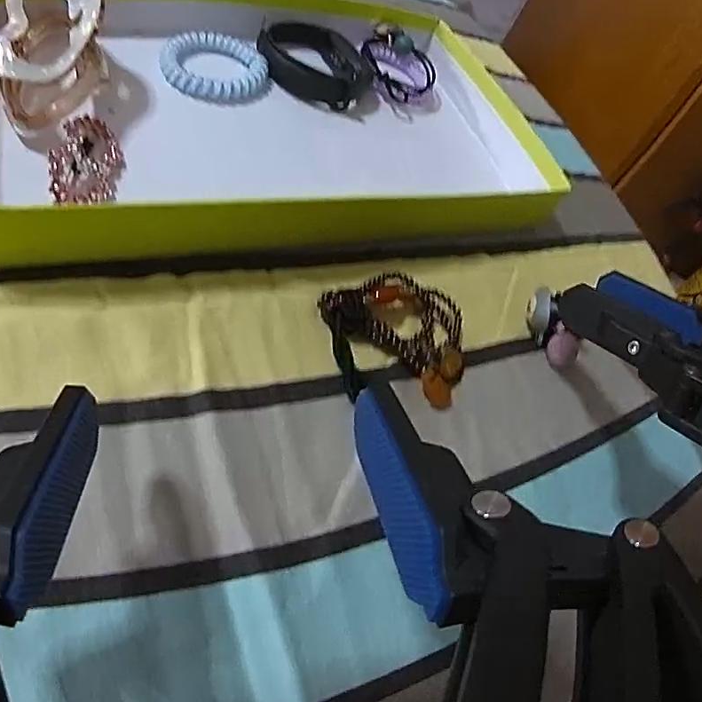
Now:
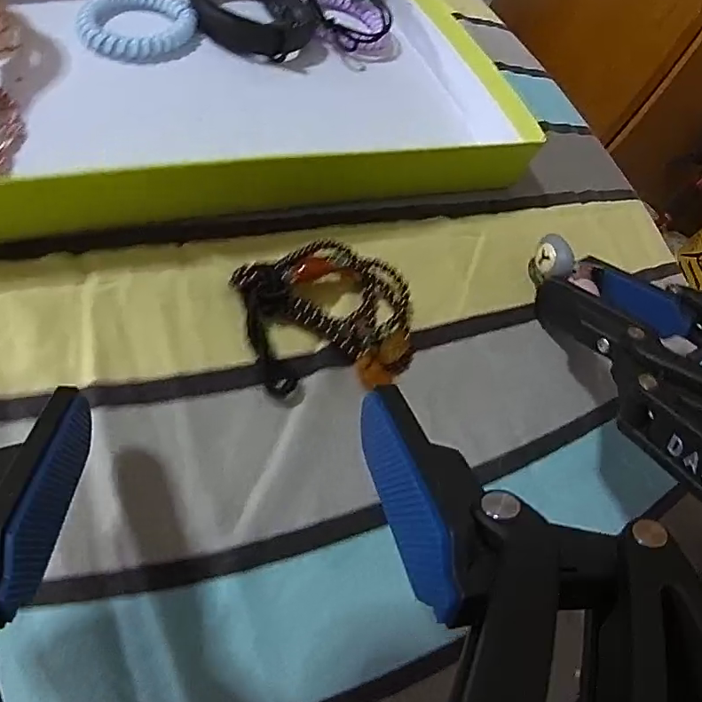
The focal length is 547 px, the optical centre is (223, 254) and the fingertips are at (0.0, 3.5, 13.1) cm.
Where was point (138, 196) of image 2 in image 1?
[230, 226]
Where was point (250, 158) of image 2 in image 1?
[326, 197]
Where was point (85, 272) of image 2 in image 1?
[190, 291]
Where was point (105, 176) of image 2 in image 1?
[202, 206]
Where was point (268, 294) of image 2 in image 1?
[351, 316]
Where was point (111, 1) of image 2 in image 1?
[189, 43]
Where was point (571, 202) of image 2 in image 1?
[587, 243]
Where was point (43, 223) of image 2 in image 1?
[146, 245]
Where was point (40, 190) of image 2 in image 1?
[145, 215]
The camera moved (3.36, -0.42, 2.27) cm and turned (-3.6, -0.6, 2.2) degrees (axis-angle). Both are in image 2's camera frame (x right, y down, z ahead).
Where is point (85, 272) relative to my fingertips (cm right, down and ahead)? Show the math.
Match in image 1: (190, 291)
Lens distortion: small
Without the rotation = (190, 291) rotated by (3.6, 0.6, -2.2) degrees = (197, 258)
Parallax in x = 197 − 85 = 112 px
Pixels from centre = 197 − 223 = -26 px
Depth = (focal length × move right − pixels from centre × move ahead) / parallax = (547 × 3.36 − (-26) × 2.27) / 112 = (1837.92 − (-59.02)) / 112 = 1896.94 / 112 = 16.9 cm
Right of the camera = (x − centre x) × depth / focal length = (85 − 223) × 16.9 / 547 = -4.3 cm
Down from the camera = (y − centre y) × depth / focal length = (272 − 254) × 16.9 / 547 = 0.6 cm
From the fingertips = (right, down, depth) − fingertips = (-4.3, 0.6, 16.9) − (0.0, 3.5, 13.1) = (-4.3, -2.9, 3.8) cm
Between the fingers? no
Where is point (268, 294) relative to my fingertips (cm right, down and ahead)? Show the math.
Match in image 1: (351, 316)
Lens distortion: small
Without the rotation = (351, 316) rotated by (3.6, 0.6, -2.2) degrees = (358, 276)
Parallax in x = 358 − 268 = 90 px
Pixels from centre = 358 − 223 = 135 px
Depth = (focal length × move right − pixels from centre × move ahead) / parallax = (547 × 3.36 − 135 × 2.27) / 90 = (1837.92 − 306.45) / 90 = 1531.47 / 90 = 17.0 cm
Right of the camera = (x − centre x) × depth / focal length = (268 − 223) × 17.0 / 547 = 1.4 cm
Down from the camera = (y − centre y) × depth / focal length = (294 − 254) × 17.0 / 547 = 1.2 cm
From the fingertips = (right, down, depth) − fingertips = (1.4, 1.2, 17.0) − (0.0, 3.5, 13.1) = (1.4, -2.3, 3.9) cm
Between the fingers? no
